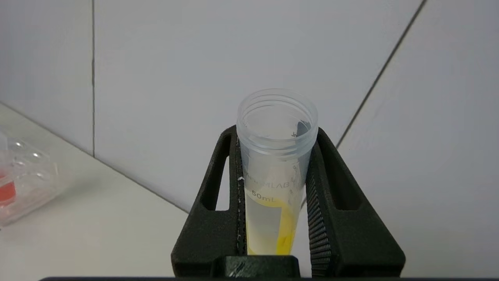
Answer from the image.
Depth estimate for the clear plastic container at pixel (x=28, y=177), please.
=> 0.361 metres
